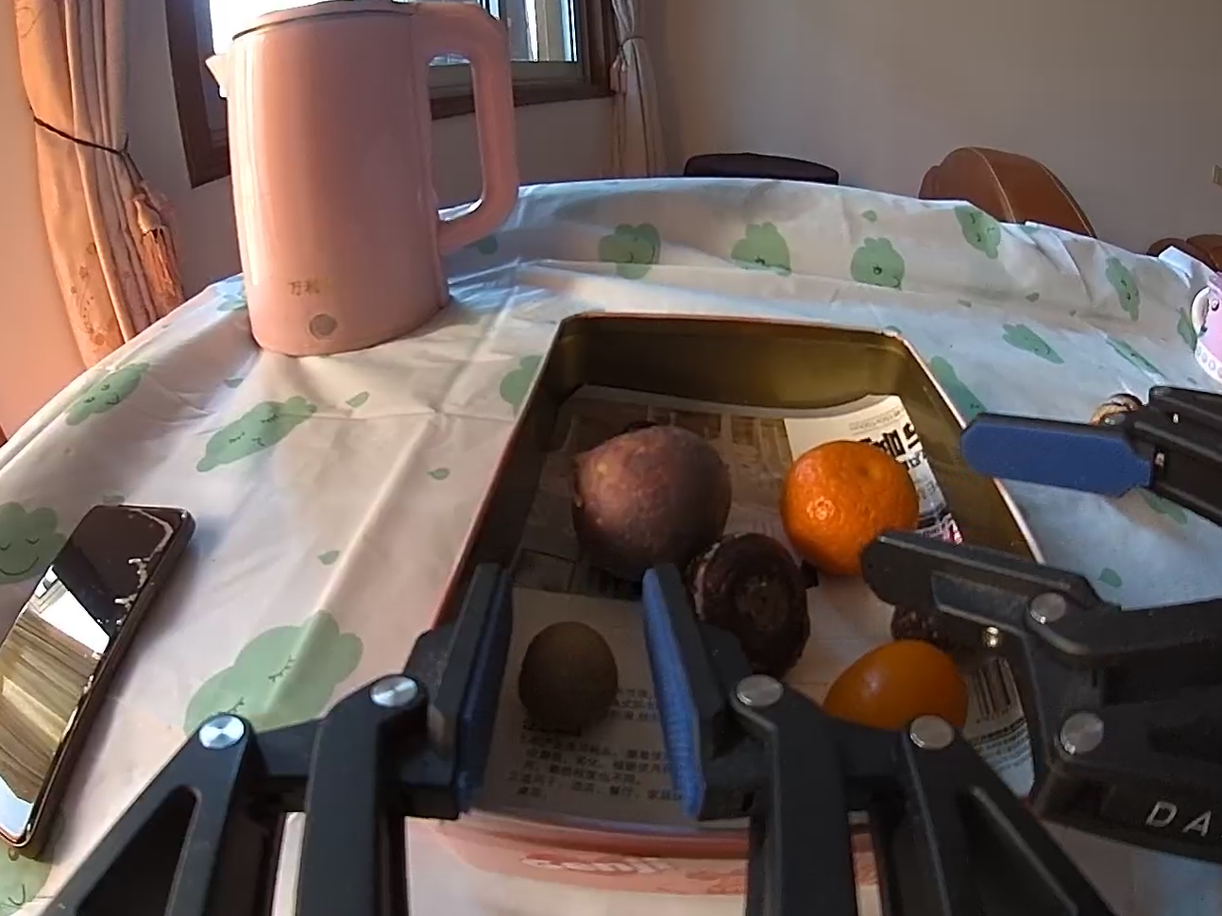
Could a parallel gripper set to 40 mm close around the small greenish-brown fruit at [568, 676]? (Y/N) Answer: Y.
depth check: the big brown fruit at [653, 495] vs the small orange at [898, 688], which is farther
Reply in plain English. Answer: The big brown fruit is the more distant one.
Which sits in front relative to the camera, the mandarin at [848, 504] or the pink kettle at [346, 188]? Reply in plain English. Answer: The mandarin is closest.
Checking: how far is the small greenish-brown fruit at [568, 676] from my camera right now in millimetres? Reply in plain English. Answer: Around 128 mm.
